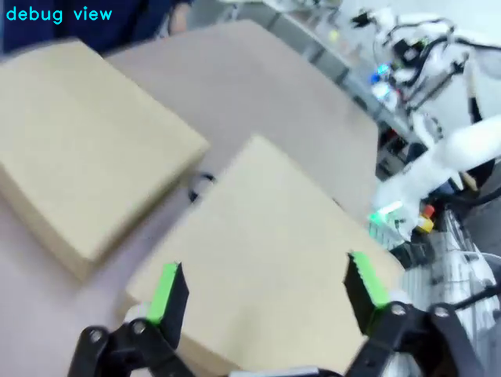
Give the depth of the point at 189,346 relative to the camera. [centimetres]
20.6 centimeters.

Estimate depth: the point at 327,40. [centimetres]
156.8 centimeters.

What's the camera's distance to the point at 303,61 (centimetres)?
85.9 centimeters.

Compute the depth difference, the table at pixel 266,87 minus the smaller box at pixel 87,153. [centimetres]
40.6 centimeters.

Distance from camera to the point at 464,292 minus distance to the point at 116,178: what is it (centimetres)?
53.0 centimeters.

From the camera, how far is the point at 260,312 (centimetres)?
22.9 centimeters.

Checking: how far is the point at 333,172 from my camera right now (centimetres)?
57.5 centimeters.

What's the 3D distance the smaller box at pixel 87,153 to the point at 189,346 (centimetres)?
18.4 centimeters.

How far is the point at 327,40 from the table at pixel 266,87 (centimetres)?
126.3 centimeters.

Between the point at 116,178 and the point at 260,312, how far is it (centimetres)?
16.5 centimeters.

